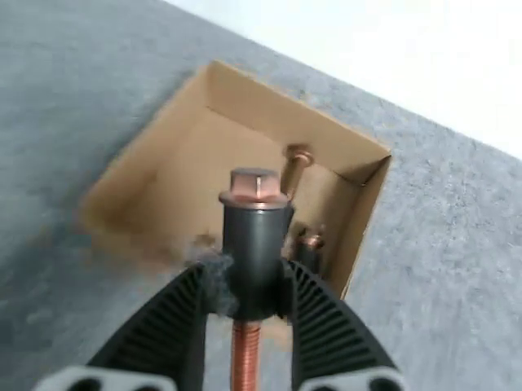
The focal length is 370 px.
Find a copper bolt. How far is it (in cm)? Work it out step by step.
Pixel: (299, 156)
Endpoints: (294, 195), (301, 144)
Apparent span = √((301 − 294)² + (195 − 144)²) = 51 px
True span ≈ 4.7 cm
Depth = focal length × true span / apparent span = 370 × 4.7 / 51 = 34.1 cm
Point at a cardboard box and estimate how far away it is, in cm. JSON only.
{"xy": [225, 122], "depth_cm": 32.4}
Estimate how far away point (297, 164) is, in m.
0.319
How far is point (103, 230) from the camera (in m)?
0.223
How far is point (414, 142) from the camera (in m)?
0.377
